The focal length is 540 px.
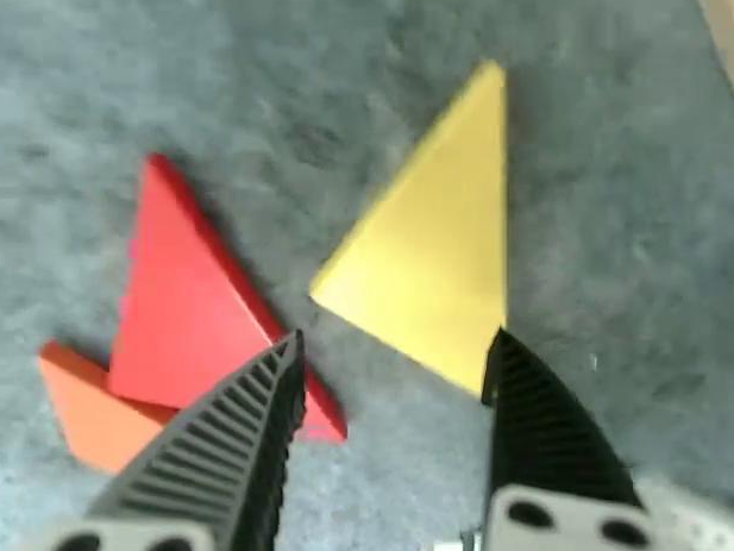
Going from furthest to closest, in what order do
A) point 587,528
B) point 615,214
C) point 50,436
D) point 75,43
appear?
point 50,436 > point 615,214 > point 75,43 > point 587,528

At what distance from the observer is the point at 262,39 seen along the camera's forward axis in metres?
0.119

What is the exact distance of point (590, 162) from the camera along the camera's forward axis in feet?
0.442

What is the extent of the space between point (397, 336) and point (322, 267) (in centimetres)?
2.9

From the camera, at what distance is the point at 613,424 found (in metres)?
0.171

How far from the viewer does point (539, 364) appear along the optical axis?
11.0cm

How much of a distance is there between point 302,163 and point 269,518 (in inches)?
3.12

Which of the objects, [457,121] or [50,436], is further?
[50,436]

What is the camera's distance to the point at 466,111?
12.3 centimetres

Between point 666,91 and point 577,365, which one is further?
point 577,365

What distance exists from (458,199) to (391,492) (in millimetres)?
104

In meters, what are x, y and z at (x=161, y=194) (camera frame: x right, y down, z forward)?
(-0.048, -0.019, 0.126)

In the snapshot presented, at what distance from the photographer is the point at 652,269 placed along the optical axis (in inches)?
5.85

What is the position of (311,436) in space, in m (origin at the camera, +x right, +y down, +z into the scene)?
(-0.017, 0.048, 0.161)

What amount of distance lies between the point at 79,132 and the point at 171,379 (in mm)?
67

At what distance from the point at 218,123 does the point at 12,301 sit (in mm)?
76

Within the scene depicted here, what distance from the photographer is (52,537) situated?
0.225ft

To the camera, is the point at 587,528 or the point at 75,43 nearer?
the point at 587,528

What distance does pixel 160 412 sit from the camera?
0.156m

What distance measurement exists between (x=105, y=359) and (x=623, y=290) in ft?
0.484

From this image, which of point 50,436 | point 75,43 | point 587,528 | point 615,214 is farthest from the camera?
point 50,436

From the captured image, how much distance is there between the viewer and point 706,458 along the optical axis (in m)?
0.179

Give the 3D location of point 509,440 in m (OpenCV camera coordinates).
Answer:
(0.024, 0.027, 0.089)
